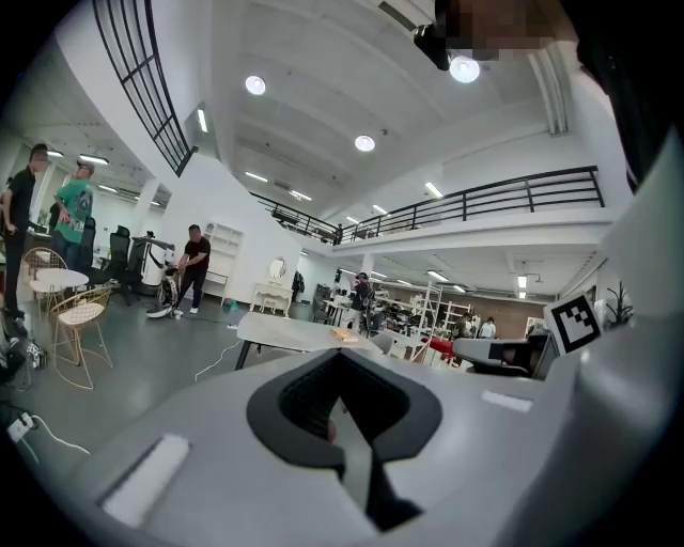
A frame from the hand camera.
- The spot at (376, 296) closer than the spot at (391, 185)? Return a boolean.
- true
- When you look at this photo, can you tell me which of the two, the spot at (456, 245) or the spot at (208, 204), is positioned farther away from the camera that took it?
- the spot at (208, 204)
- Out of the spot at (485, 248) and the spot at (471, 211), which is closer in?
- the spot at (485, 248)
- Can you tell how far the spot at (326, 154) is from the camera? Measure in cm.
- 547 centimeters
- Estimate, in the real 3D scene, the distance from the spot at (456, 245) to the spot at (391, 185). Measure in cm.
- 453 centimeters
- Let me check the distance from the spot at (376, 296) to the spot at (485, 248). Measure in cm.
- 280 centimeters
